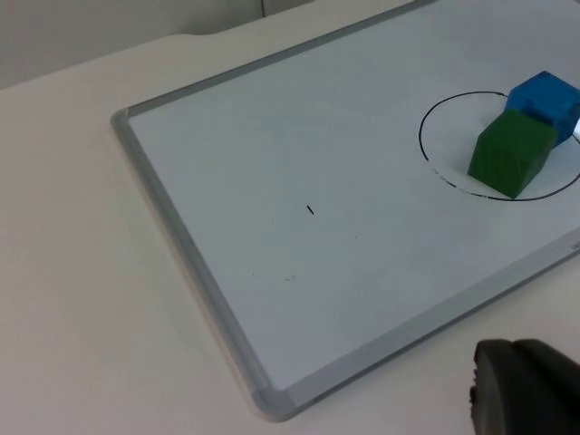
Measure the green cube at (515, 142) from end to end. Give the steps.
Real span: about 6.7 cm
Edges: (491, 187), (529, 117)
Apparent span = sqrt((529 - 491)^2 + (187 - 117)^2) = 80 px
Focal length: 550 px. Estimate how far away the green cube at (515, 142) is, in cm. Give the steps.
Depth = focal length * real span / apparent span = 550 * 6.7 / 80 = 46.1 cm
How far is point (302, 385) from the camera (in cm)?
39.9
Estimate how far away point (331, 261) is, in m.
0.467
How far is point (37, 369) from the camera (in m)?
0.423
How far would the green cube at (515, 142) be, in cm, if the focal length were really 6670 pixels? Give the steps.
Depth = focal length * real span / apparent span = 6670 * 6.7 / 80 = 558.6 cm
